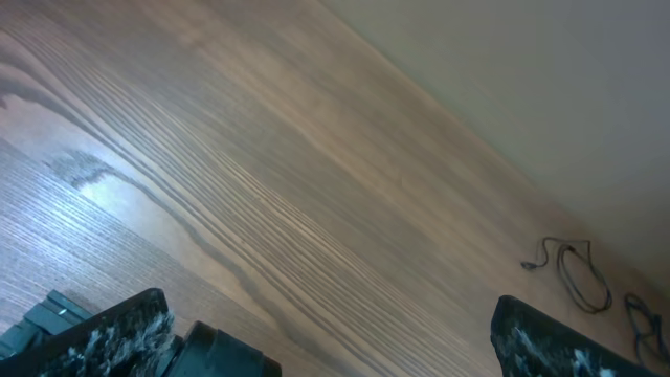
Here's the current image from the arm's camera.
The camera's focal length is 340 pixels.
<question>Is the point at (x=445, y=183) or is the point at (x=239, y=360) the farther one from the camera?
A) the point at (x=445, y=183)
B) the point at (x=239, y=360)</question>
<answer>A</answer>
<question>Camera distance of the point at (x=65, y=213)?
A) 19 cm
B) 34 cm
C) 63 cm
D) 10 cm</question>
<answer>B</answer>
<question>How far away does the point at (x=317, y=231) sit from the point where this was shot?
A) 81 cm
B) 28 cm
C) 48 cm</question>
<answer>C</answer>
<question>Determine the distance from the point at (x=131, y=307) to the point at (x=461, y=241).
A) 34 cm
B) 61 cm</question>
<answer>B</answer>
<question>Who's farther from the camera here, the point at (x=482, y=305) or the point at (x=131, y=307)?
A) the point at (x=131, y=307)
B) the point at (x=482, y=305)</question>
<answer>B</answer>
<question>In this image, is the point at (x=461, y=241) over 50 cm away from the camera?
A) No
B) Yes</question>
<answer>B</answer>
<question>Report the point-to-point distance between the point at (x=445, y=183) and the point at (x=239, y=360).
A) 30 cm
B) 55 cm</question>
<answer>B</answer>
